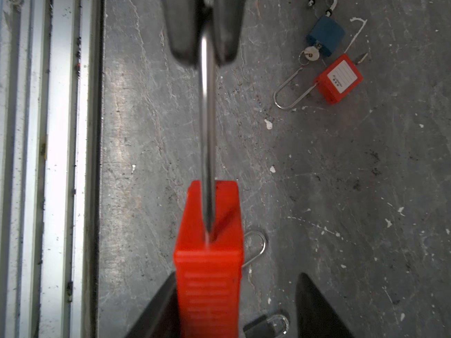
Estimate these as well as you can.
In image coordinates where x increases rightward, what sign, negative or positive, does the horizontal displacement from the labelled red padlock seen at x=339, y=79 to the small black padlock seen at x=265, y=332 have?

negative

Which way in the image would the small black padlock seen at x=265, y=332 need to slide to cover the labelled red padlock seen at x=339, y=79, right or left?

right

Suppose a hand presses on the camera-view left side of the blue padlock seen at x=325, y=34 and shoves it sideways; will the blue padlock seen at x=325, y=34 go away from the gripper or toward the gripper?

away from the gripper

